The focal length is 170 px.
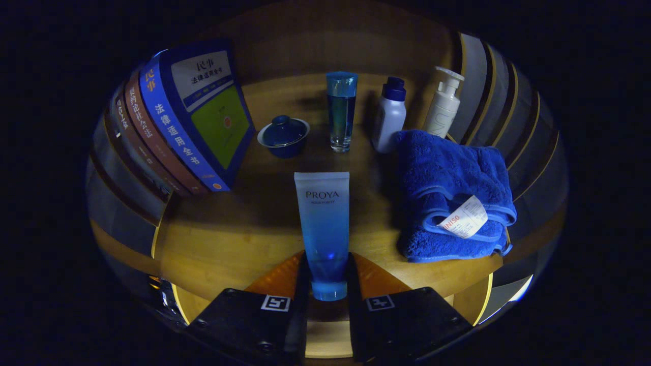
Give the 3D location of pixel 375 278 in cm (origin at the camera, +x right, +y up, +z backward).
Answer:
(3.0, -6.5, -8.9)

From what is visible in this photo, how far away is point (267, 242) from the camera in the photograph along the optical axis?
0.560 ft

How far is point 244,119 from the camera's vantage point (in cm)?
25.2

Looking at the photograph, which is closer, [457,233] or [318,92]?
[457,233]

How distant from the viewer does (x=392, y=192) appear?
20.1 cm

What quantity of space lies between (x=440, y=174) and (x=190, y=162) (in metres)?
0.279

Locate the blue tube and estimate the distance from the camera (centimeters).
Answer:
(323, 223), 10.5 centimeters

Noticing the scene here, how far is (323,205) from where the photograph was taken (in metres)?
0.101

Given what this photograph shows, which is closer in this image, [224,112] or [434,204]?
[434,204]

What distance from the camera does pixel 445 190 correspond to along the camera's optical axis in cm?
11.6

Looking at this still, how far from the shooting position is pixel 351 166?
234 millimetres

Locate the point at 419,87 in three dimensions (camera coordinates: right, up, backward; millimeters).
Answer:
(163, 209, -209)

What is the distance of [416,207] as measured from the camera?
125 millimetres

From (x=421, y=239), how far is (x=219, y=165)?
25.7cm

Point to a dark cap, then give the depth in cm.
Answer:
(394, 89), 15.2 cm

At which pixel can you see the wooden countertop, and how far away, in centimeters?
[239,239], 17.2 centimeters

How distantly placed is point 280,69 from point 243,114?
0.377 ft

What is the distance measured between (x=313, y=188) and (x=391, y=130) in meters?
0.167

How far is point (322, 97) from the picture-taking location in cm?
24.6
